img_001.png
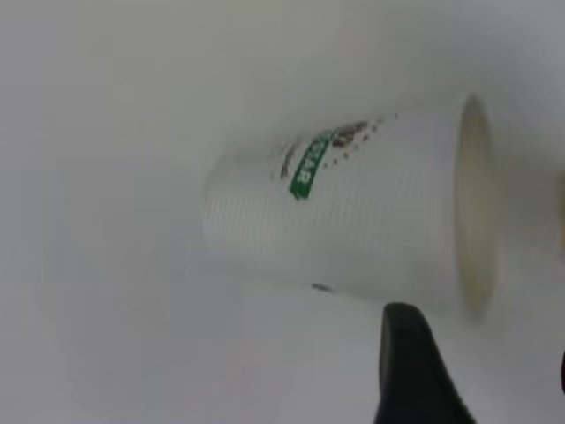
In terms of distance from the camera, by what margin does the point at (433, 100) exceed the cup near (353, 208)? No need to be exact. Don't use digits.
seventy-two millimetres
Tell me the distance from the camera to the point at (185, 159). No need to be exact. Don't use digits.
three hundred twenty-seven millimetres
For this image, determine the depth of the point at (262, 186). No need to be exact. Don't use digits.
two hundred twenty millimetres
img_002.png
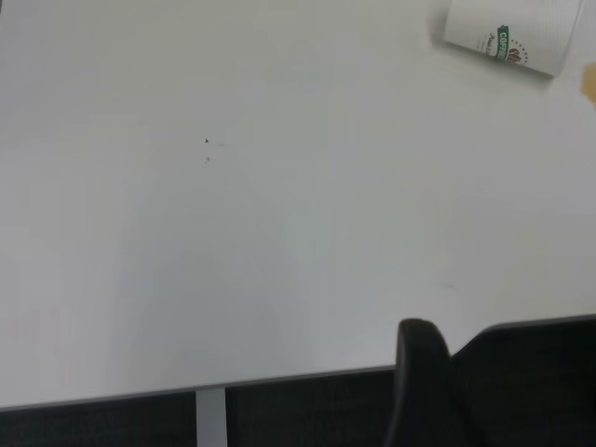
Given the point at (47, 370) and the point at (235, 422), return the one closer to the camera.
the point at (47, 370)
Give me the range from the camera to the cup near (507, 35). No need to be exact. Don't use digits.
five hundred fifty millimetres
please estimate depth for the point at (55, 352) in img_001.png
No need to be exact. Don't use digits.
three hundred eighty-one millimetres
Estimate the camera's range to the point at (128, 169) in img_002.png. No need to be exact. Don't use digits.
five hundred fifty millimetres
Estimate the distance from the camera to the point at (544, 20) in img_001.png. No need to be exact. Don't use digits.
two hundred fifty-one millimetres
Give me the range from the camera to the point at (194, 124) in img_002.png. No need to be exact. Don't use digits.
five hundred seventy-one millimetres
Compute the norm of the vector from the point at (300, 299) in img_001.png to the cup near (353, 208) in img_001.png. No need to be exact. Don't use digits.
one hundred twenty-one millimetres
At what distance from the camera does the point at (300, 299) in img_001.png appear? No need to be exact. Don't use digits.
three hundred eight millimetres
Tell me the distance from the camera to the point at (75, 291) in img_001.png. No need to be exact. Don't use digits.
three hundred sixty-nine millimetres
